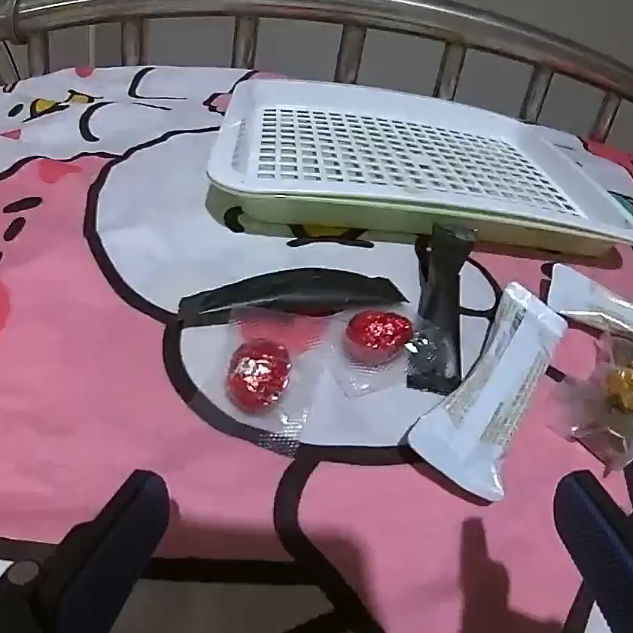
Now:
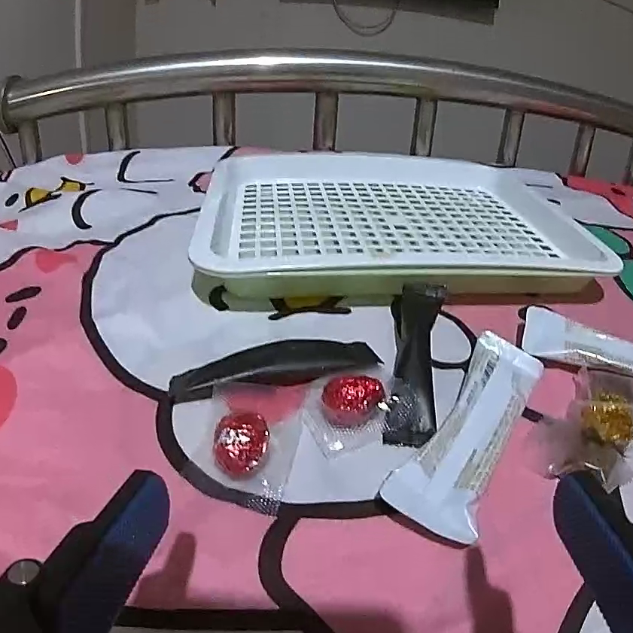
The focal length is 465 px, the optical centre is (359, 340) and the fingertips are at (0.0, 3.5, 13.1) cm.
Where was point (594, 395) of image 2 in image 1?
[619, 361]
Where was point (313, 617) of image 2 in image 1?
[330, 572]
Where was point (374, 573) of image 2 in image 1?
[395, 527]
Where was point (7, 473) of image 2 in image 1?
out of view
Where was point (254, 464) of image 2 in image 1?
[273, 399]
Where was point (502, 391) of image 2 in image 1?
[529, 346]
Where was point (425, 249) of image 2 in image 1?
[450, 191]
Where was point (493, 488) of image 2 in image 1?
[518, 445]
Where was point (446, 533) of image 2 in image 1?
[472, 488]
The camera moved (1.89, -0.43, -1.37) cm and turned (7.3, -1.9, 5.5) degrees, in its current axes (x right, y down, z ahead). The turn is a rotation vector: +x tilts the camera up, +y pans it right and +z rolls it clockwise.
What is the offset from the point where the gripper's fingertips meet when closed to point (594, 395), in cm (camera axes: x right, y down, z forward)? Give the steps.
Same point in image 1: (619, 361)
Lens distortion: too large to triangulate
Estimated depth ≈ 22.8 cm
Right of the camera ≈ 12.8 cm
Down from the camera ≈ 3.0 cm
From the fingertips = (right, down, depth) - fingertips = (12.8, 3.0, 22.8) - (0.0, 3.5, 13.1) = (12.8, -0.5, 9.7) cm
Would the fingertips close on that exact spot? no
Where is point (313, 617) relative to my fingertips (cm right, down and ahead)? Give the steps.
Same point in image 1: (330, 572)
Lens distortion: too large to triangulate
Estimated depth ≈ 13.8 cm
Right of the camera ≈ -1.6 cm
Down from the camera ≈ 9.5 cm
From the fingertips = (right, down, depth) - fingertips = (-1.6, 9.5, 13.8) - (0.0, 3.5, 13.1) = (-1.6, 6.0, 0.7) cm
Would the fingertips close on that exact spot? no
